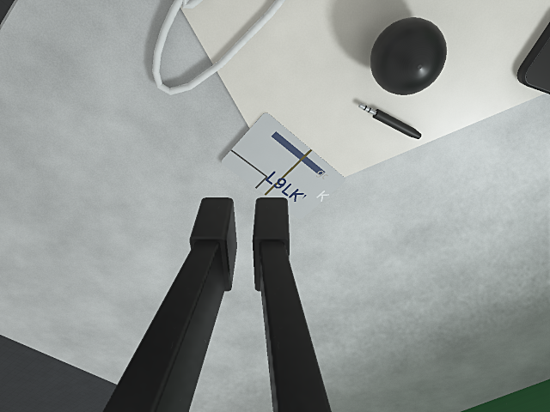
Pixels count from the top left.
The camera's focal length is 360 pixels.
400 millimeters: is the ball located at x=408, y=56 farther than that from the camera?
No

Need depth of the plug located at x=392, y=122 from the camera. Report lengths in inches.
9.9 inches

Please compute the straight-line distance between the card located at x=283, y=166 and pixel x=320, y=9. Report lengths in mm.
110 millimeters

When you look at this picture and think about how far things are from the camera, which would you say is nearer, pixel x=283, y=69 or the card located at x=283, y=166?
Pixel x=283, y=69

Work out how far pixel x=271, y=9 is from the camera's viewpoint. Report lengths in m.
0.211 meters

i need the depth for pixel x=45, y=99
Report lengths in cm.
24.6 centimeters

